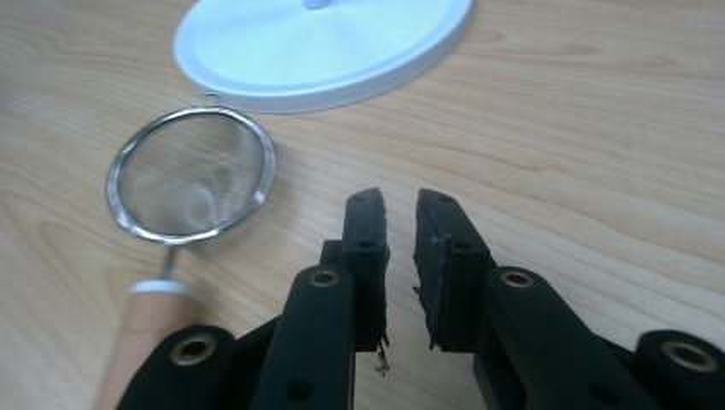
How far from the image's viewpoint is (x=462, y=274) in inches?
3.02

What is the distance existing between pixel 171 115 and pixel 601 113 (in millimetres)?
201

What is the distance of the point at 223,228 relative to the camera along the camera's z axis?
0.484ft

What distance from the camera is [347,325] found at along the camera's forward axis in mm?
61

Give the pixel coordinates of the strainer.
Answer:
(192, 175)

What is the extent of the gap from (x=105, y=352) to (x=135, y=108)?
160mm

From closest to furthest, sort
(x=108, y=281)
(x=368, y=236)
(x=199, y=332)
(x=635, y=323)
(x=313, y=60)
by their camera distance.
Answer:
1. (x=199, y=332)
2. (x=368, y=236)
3. (x=635, y=323)
4. (x=108, y=281)
5. (x=313, y=60)

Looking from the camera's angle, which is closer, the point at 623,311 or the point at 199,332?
the point at 199,332

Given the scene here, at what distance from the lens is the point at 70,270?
0.169 m

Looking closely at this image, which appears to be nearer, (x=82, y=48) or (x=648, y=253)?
(x=648, y=253)

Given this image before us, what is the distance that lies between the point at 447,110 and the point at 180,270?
5.84 inches

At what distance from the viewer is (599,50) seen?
201mm

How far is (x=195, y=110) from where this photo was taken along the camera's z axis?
17.2cm

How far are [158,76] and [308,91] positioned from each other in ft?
0.424

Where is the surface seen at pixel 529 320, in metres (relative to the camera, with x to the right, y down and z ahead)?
(0.027, 0.019, 0.061)

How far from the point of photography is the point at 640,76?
18.5 centimetres

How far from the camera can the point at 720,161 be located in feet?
0.494

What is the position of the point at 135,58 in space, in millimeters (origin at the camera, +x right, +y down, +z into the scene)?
(-169, -109, 277)
